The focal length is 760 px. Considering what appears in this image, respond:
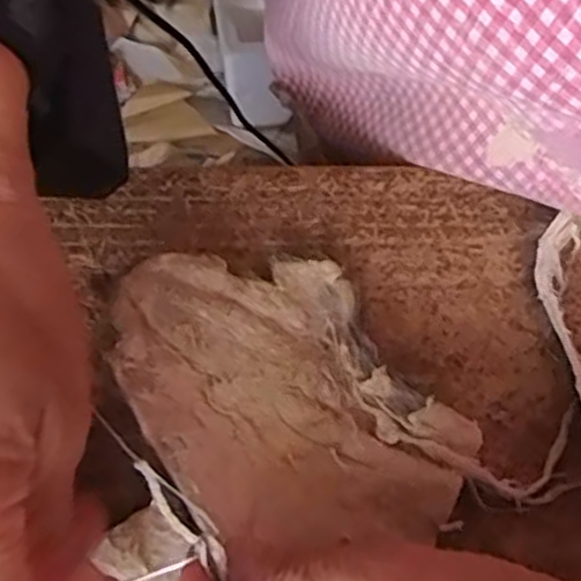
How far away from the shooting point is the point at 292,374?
247 millimetres

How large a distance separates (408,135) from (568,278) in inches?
3.21

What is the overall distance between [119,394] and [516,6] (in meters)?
0.157

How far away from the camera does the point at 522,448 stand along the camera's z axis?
0.239 meters

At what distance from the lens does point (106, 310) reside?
0.247 meters

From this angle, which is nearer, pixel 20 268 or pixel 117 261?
pixel 20 268

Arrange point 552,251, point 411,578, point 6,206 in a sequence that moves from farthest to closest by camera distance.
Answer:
1. point 552,251
2. point 6,206
3. point 411,578

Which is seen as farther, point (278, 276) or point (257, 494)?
point (278, 276)

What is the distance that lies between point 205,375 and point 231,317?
22mm

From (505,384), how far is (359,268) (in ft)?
0.209

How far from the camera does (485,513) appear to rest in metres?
0.228

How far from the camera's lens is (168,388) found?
23.8 cm

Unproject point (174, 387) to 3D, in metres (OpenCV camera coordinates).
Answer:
(-0.035, 0.029, 0.238)

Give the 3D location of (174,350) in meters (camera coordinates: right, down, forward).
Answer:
(-0.036, 0.019, 0.246)

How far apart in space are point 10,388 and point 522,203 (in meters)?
0.182

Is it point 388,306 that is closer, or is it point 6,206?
point 6,206

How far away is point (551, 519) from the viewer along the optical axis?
9.03 inches

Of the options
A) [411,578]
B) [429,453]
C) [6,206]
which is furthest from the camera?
[429,453]

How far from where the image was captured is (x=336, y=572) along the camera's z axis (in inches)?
7.26

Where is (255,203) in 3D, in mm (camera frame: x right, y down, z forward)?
(-13, -32, 285)

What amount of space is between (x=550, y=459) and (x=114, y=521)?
0.134 m

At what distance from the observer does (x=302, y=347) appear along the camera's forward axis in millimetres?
254

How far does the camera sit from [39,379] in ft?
0.615
